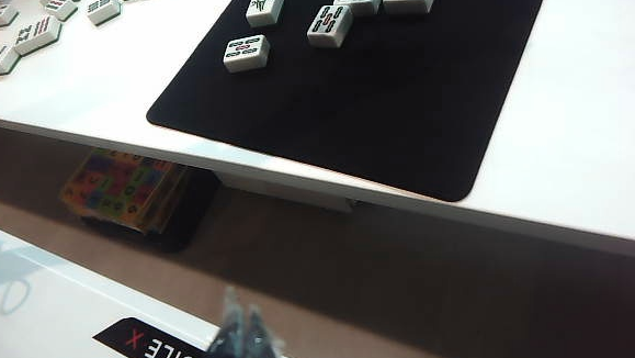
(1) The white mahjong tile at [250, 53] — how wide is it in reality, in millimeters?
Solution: 51
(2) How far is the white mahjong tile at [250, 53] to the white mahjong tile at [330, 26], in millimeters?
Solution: 90
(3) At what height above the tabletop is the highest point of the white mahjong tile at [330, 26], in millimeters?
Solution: 20
